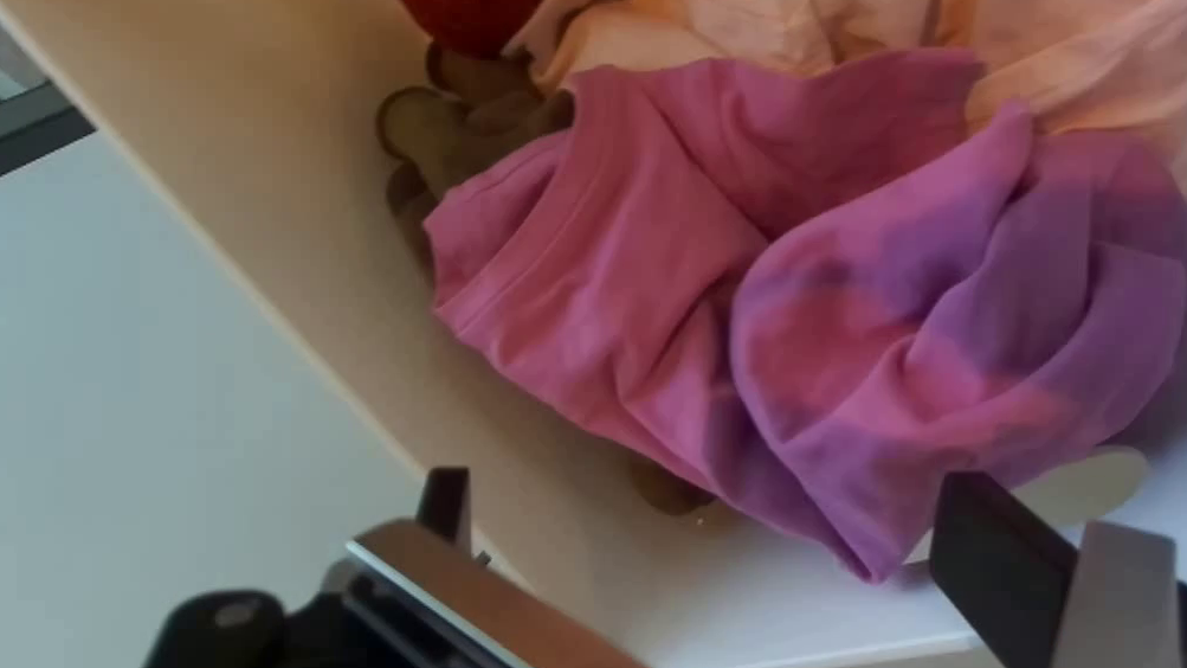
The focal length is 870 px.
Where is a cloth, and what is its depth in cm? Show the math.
Pixel: (871, 351)
Edge pixels: (570, 129), (1123, 425)
Span in the image = √((1123 − 570)² + (425 − 129)²) = 627 px
Physical span ≈ 18.1 cm
Depth = focal length × physical span ÷ span in the image = 870 × 18.1 ÷ 627 = 25.1 cm
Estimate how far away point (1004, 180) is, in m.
0.22
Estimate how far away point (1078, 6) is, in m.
0.27
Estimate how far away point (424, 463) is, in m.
0.32
